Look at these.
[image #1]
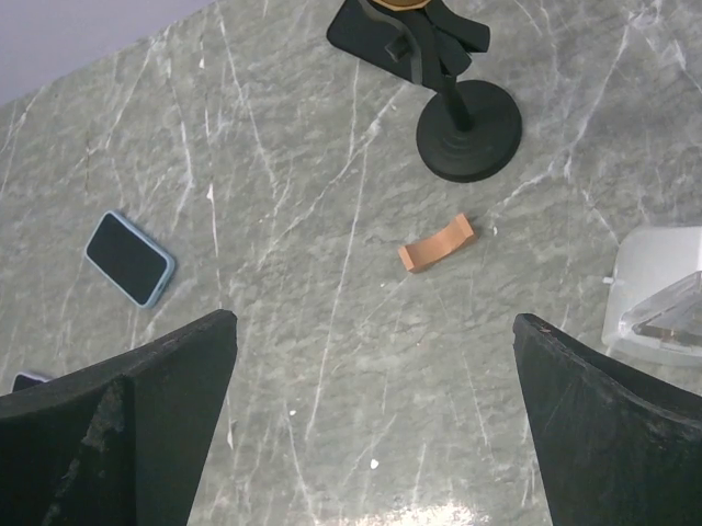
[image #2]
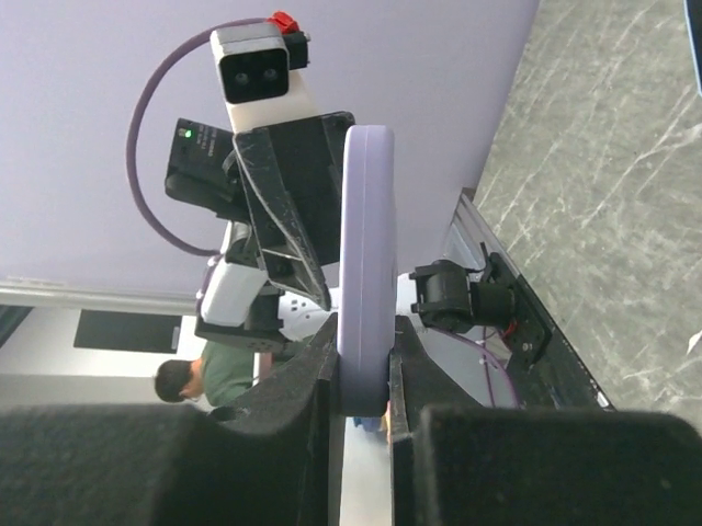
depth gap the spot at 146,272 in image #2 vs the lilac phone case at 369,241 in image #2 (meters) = 0.806
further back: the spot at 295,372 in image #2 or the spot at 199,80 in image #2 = spot at 199,80 in image #2
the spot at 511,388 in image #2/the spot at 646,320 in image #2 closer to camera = spot at 646,320 in image #2
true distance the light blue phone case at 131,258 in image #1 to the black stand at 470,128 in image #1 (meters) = 0.467
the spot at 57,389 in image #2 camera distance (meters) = 3.248
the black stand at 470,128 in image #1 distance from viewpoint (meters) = 0.474
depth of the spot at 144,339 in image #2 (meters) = 1.070
